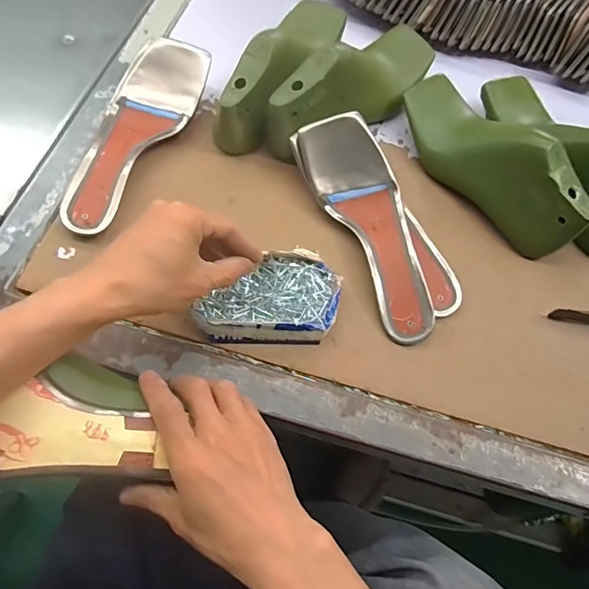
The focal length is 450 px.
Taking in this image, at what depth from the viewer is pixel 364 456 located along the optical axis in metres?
0.69

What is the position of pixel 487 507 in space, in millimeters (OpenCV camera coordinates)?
(304, 336, 716)

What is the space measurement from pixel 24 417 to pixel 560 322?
1.505 feet

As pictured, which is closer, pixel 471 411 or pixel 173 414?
pixel 173 414

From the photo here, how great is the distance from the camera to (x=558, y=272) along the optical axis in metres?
0.47

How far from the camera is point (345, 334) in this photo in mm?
415

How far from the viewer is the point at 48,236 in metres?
0.43

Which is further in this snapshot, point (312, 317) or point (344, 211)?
point (344, 211)

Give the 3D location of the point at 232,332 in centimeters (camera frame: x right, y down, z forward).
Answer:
(-5.3, 3.2, 38.5)

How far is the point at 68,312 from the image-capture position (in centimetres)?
26.8

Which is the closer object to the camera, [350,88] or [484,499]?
[350,88]

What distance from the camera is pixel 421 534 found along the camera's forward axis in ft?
1.38

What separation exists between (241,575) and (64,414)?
0.15 meters

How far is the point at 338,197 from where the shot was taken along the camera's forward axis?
45.8cm

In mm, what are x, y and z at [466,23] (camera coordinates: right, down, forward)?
(214, -338, 566)

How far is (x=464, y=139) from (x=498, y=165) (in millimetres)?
45

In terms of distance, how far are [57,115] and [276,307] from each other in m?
0.34

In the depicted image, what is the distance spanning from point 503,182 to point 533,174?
0.102 ft

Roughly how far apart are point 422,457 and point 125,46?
570 mm

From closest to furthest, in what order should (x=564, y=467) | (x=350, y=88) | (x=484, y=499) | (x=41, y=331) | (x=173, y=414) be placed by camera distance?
(x=41, y=331) < (x=173, y=414) < (x=564, y=467) < (x=350, y=88) < (x=484, y=499)

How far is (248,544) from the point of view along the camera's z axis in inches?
10.78

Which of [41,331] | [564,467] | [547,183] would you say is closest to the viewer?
[41,331]

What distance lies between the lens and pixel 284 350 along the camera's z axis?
0.40 meters
